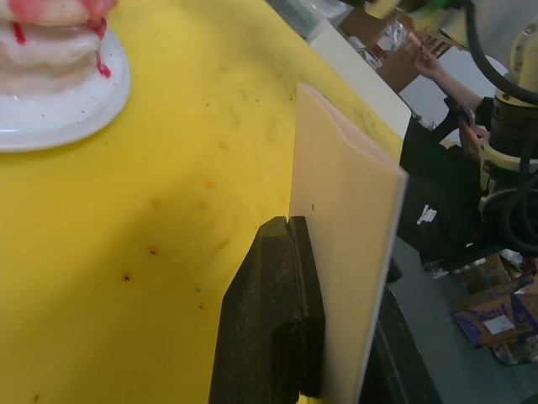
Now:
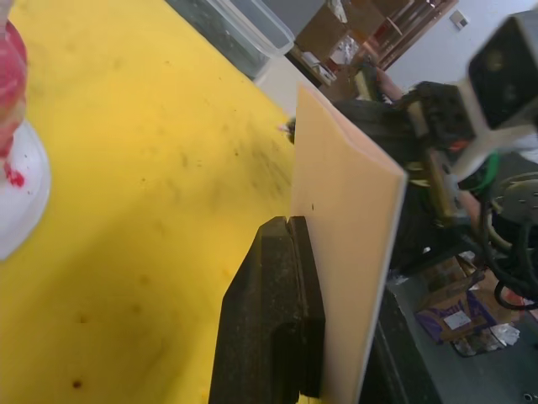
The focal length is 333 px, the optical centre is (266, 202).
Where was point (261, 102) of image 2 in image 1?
[313, 60]
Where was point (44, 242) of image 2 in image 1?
[123, 133]
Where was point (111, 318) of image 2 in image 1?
[181, 205]
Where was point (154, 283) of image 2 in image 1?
[217, 186]
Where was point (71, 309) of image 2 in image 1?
[147, 189]
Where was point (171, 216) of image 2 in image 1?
[232, 136]
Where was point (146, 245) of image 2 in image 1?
[210, 154]
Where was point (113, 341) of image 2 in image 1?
[183, 223]
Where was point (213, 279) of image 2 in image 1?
[270, 196]
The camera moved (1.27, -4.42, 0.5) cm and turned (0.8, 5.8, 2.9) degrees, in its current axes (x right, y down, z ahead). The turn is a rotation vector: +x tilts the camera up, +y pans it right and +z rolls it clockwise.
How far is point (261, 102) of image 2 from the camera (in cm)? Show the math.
In image 1: (313, 60)
Lens distortion: small
With the camera's turn undone = (313, 60) rotated by (-0.8, -5.8, -2.9) degrees = (272, 65)
Shift in y = 65 - 102 = -37 px
Pixels from centre = 65 - 202 = -137 px
Depth = (focal length · move down - pixels from centre · move ahead) / shift = (333 · (-4.42) - (-137) · 0.5) / (-37) = (-1471.86 - (-68.5)) / (-37) = -1403.36 / (-37) = 37.9 cm
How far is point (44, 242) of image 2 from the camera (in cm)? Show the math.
In image 1: (123, 133)
Lens distortion: small
With the camera's turn undone = (123, 133) rotated by (-0.8, -5.8, -2.9) degrees = (78, 143)
Shift in y = 143 - 242 = -99 px
Pixels from centre = 143 - 202 = -59 px
Depth = (focal length · move down - pixels from centre · move ahead) / shift = (333 · (-4.42) - (-59) · 0.5) / (-99) = (-1471.86 - (-29.5)) / (-99) = -1442.36 / (-99) = 14.6 cm
